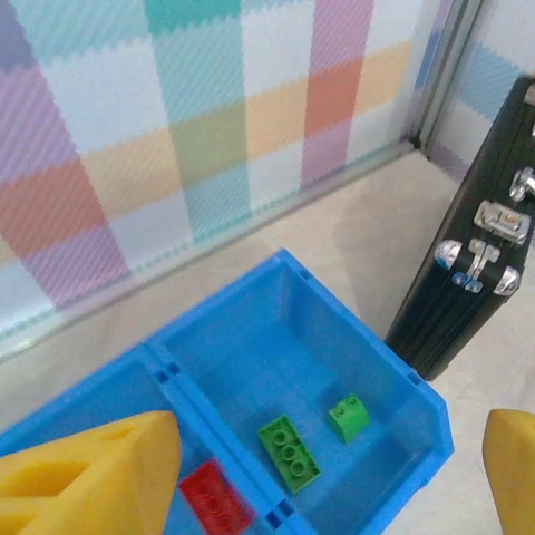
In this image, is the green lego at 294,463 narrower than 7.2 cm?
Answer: yes
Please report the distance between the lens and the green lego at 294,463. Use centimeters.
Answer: 39.8 cm
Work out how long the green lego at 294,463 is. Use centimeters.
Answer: 6.5 cm
